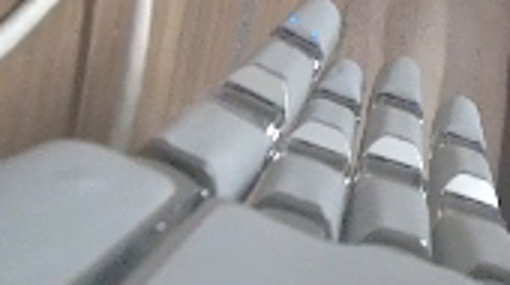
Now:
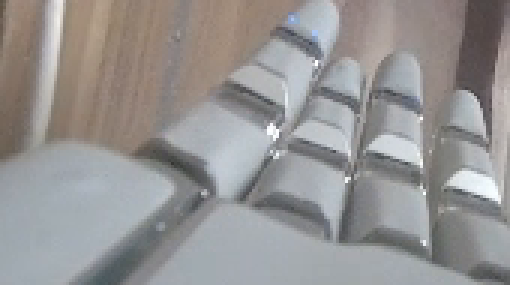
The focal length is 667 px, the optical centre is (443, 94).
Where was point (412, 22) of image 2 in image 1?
[464, 12]
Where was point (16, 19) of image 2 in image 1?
out of view
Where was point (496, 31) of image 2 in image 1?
out of view
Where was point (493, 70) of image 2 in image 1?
out of view
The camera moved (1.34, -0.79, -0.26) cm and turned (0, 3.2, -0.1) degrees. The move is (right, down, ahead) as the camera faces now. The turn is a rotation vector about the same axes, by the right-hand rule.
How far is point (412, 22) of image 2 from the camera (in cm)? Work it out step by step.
Match in image 1: (464, 12)
Lens distortion: small, but non-square pixels can throw off triangulation
Depth ≈ 57.6 cm
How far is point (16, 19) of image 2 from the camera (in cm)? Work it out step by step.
Match in image 1: out of view, so can't triangulate
Depth ≈ 18.4 cm
